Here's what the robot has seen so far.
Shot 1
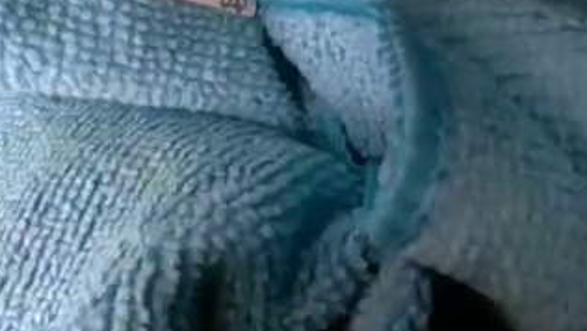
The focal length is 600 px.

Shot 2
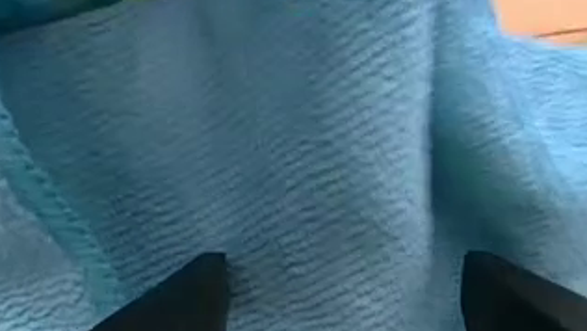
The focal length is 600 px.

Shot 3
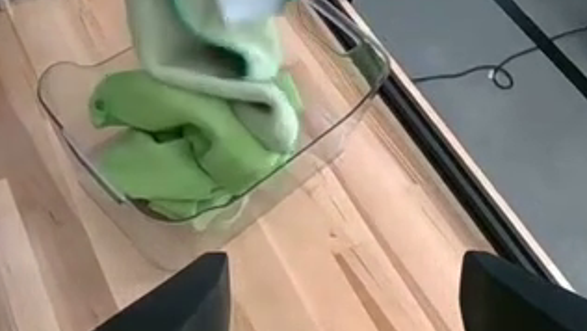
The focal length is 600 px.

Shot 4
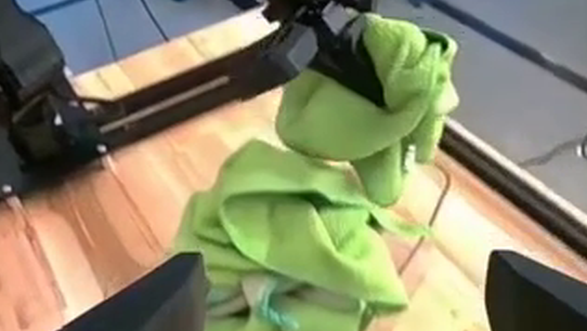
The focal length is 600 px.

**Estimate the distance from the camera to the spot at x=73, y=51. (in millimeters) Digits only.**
2601

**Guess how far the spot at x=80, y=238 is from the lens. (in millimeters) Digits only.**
611

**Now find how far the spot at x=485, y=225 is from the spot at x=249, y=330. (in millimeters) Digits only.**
285

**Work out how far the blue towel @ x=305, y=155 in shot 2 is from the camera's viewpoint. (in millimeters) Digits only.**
98

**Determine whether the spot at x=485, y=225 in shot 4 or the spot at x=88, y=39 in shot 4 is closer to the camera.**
spot at x=485, y=225 in shot 4

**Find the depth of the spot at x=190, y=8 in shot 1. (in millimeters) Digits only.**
100

